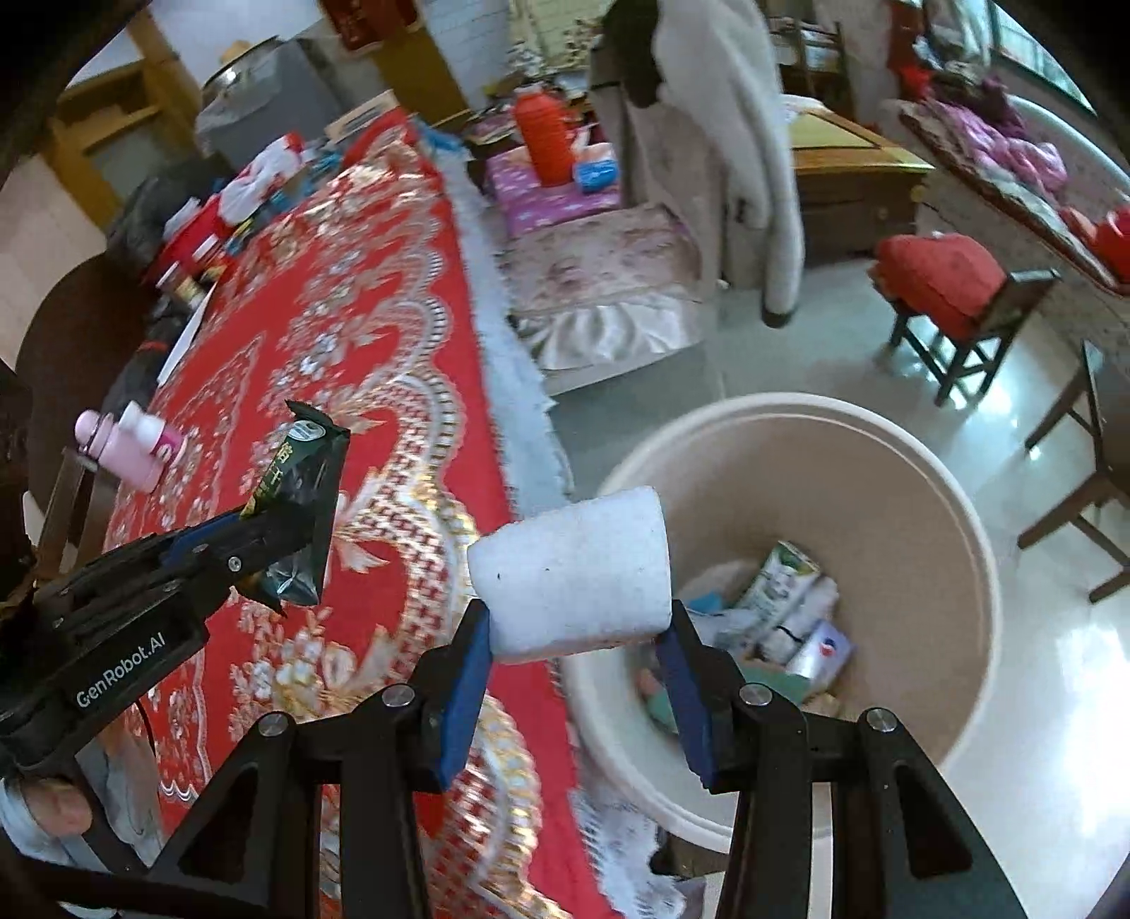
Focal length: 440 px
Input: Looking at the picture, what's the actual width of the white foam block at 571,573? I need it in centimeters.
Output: about 5.0 centimeters
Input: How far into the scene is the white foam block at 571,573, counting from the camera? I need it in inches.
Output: about 4.4 inches
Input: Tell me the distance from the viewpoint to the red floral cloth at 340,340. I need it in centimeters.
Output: about 34.9 centimeters
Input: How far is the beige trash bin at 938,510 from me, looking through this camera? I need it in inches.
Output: about 7.9 inches
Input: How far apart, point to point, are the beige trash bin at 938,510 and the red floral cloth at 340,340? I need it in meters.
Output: about 0.496 meters
